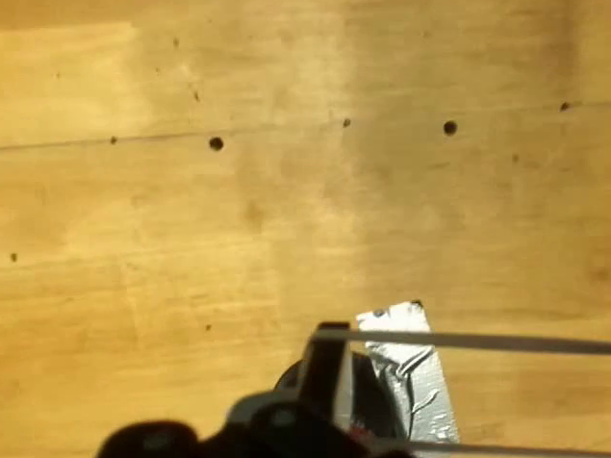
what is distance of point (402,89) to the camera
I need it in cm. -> 46.3
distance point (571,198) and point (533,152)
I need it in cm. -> 4.2
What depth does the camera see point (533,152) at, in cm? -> 46.0
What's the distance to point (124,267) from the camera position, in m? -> 0.522
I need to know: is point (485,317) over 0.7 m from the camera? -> no
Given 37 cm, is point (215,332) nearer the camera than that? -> no
